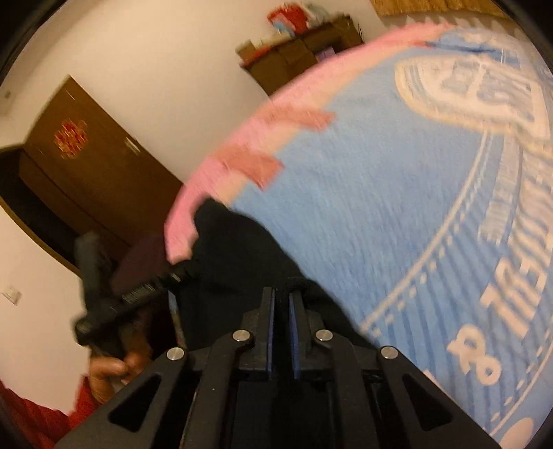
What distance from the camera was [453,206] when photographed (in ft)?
0.378

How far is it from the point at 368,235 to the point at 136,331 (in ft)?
0.843

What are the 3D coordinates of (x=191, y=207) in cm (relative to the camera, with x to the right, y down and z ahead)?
(-16.7, -3.5, 39.8)

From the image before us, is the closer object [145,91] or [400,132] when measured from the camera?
[400,132]

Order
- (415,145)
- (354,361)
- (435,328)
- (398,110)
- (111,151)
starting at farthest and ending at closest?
(111,151)
(398,110)
(415,145)
(435,328)
(354,361)

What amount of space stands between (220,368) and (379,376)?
5.5 centimetres

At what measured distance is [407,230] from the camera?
5.18 inches

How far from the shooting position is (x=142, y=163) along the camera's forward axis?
1.395m

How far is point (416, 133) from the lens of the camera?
17.6cm

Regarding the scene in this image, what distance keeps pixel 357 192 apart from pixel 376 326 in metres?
0.115

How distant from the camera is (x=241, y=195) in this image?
11.83 inches

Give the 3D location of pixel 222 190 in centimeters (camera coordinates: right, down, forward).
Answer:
(-8.9, -5.6, 34.3)

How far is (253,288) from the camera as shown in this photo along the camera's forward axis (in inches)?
6.92

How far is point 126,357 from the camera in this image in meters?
0.148

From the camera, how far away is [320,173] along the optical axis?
225 millimetres

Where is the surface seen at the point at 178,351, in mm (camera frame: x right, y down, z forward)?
(-36, 46, 62)

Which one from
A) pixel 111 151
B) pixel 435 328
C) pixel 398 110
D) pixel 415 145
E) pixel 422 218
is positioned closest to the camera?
pixel 435 328

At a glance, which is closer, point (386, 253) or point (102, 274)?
point (386, 253)

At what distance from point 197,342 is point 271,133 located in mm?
325

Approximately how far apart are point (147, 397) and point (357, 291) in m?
0.132

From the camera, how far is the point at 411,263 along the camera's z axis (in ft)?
0.384

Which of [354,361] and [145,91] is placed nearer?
[354,361]

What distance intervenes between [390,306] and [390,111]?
238 millimetres
